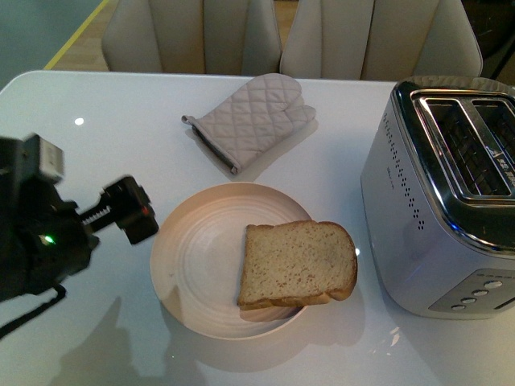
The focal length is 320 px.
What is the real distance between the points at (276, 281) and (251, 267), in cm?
4.0
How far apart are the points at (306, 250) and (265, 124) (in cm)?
27.3
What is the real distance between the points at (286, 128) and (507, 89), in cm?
31.9
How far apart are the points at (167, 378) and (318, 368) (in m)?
0.173
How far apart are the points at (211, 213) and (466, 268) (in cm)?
31.7
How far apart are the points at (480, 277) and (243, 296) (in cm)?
24.2
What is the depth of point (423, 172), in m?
0.305
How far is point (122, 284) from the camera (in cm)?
43.7
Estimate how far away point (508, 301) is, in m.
0.317
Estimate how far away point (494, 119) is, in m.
0.383
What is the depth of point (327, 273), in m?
0.367
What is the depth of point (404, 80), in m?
0.382
